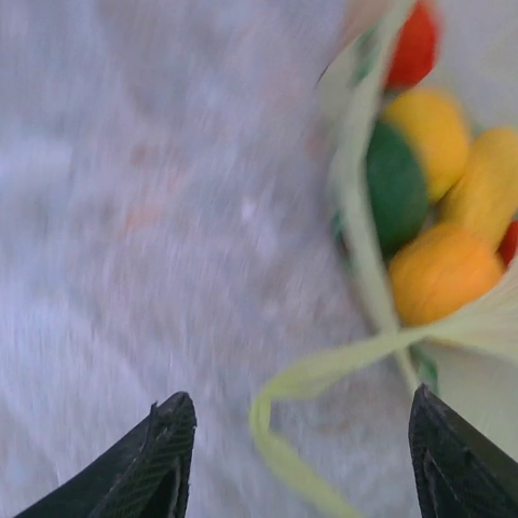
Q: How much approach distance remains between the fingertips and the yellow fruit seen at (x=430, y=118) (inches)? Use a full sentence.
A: For the fingertips to be even with the yellow fruit seen at (x=430, y=118), the arm must advance 8.8 inches.
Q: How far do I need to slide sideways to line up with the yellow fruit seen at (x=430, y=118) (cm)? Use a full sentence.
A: With respect to the gripper tips, the lateral displacement of the yellow fruit seen at (x=430, y=118) is 8.6 centimeters to the right.
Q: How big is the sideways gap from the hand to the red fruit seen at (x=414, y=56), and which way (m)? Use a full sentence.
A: To line the gripper up with the red fruit seen at (x=414, y=56), it needs to move 0.086 meters to the right.
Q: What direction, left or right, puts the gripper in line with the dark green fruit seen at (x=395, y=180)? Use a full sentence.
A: In this image, the dark green fruit seen at (x=395, y=180) sits on the gripper's right.
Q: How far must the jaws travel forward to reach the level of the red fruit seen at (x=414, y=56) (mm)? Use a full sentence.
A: The forward distance from the fingertips along the tool axis to the red fruit seen at (x=414, y=56) is 282 millimeters.
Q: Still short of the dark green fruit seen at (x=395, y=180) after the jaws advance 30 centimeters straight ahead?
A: no
